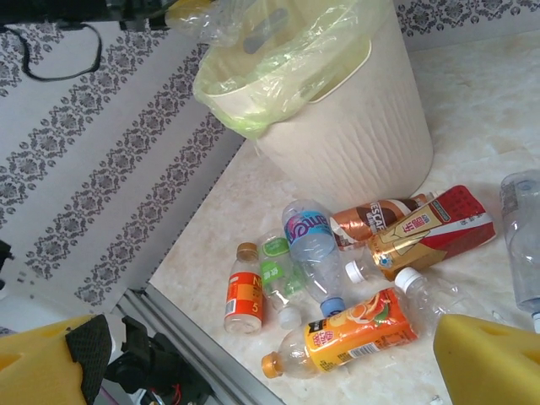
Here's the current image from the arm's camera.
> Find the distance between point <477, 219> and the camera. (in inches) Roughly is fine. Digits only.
15
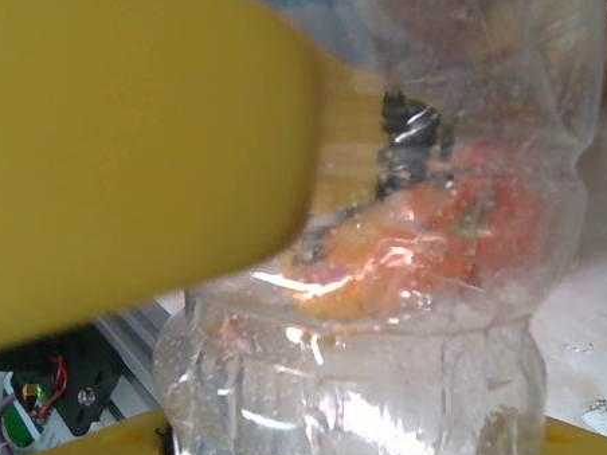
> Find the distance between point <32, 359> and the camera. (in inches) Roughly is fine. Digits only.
18
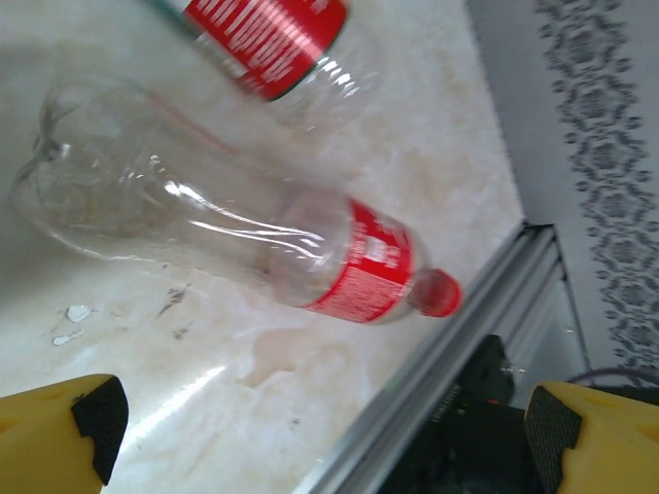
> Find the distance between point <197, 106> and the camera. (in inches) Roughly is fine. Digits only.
8
